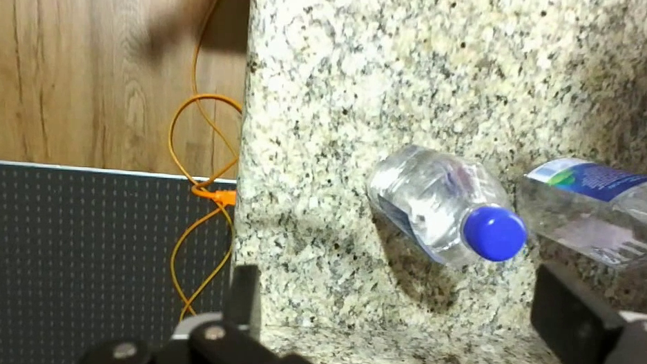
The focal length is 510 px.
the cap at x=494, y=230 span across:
1.3 inches
